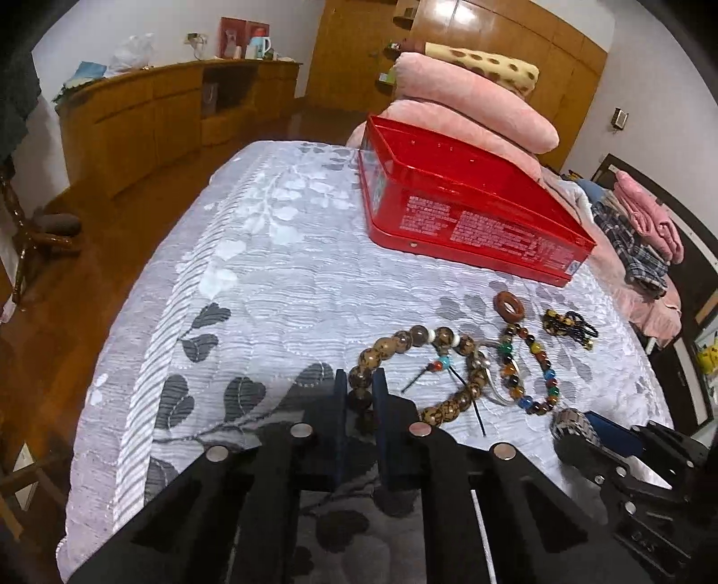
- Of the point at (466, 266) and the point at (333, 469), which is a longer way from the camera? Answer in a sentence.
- Between the point at (466, 266) and the point at (333, 469), the greater distance from the camera belongs to the point at (466, 266).
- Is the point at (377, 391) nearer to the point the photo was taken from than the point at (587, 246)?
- Yes
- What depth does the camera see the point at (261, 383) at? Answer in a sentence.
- The image puts the point at (261, 383) at a depth of 11.9 cm.
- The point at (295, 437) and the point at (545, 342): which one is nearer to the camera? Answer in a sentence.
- Between the point at (295, 437) and the point at (545, 342), the one closer to the camera is the point at (295, 437).
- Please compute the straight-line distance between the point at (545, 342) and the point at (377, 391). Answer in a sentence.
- distance from the point at (545, 342) to the point at (377, 391) is roughly 17.0 cm
